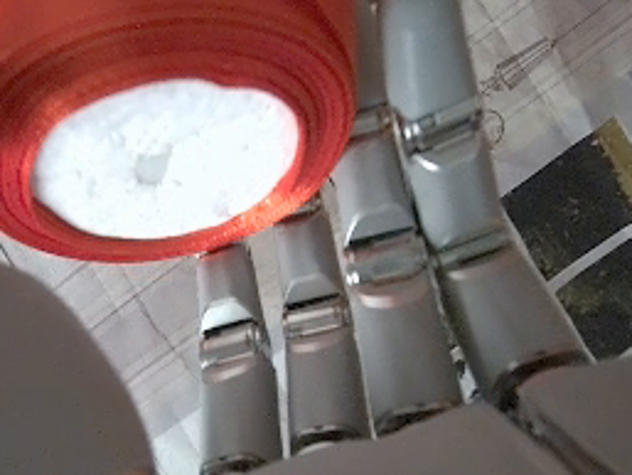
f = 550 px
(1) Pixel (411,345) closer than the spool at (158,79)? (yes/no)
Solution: No.
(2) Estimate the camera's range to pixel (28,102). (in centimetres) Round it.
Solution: ~8 centimetres.
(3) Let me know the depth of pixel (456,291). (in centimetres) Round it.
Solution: ~11 centimetres.
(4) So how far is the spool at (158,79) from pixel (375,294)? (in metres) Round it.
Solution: ~0.06 metres.
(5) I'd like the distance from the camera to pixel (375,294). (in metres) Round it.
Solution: ~0.11 metres.
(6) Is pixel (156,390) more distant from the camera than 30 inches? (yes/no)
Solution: No.
